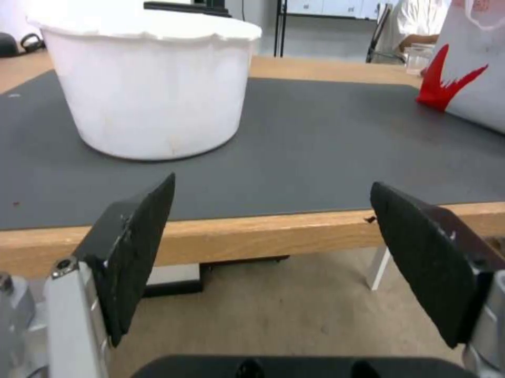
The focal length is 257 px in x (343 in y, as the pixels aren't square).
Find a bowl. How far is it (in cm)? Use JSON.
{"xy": [152, 89], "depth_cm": 23.3}
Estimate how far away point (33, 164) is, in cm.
24.5
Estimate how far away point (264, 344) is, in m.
0.995
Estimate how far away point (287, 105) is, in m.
0.437
